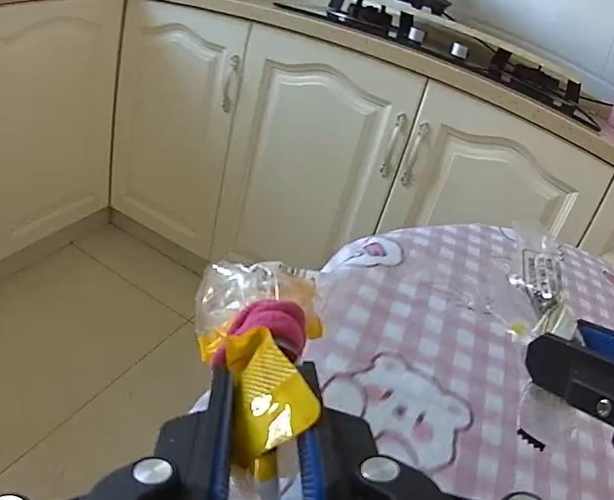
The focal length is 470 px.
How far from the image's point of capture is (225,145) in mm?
1130

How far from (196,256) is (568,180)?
97.8cm

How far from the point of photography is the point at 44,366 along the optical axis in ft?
3.155

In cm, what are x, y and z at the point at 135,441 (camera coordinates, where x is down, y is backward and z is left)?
(40.0, -88.7, 35.3)

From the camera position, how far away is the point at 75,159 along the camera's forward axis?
1.185m

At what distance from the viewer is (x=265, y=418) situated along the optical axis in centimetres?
10.0

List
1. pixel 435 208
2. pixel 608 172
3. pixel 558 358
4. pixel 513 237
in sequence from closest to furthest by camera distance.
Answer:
1. pixel 558 358
2. pixel 513 237
3. pixel 608 172
4. pixel 435 208

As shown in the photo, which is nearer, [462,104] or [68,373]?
[462,104]

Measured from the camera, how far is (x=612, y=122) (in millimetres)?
1044

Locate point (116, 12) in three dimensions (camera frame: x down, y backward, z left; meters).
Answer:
(-0.629, -1.061, 0.485)

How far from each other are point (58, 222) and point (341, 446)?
1.354 metres

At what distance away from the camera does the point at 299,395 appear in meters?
0.102

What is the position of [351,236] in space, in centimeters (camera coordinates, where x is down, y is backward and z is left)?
(-3.1, -107.3, -10.1)

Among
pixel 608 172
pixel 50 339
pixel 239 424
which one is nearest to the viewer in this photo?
pixel 239 424

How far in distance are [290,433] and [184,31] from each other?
1.140 meters

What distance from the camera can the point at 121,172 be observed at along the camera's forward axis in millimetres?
1336

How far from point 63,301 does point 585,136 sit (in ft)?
4.189

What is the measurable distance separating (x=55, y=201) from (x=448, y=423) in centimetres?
124.8

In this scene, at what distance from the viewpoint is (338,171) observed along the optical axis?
3.350 feet

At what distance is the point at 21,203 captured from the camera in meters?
1.072

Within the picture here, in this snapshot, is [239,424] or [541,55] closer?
[239,424]

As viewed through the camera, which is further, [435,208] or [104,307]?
[104,307]

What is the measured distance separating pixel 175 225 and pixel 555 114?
1019 mm
